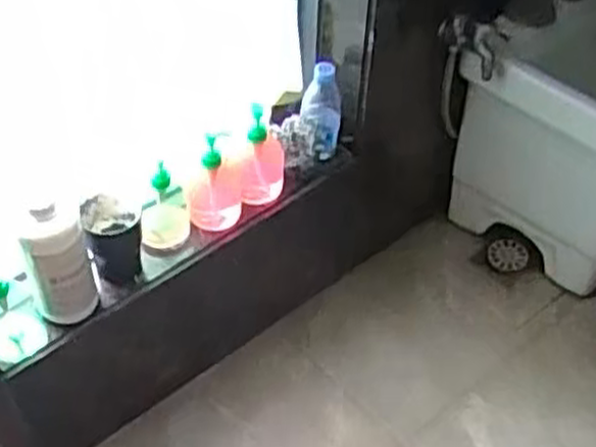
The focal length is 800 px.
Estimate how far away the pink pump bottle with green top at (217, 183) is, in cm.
117.8
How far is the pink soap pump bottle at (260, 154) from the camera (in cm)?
119.9
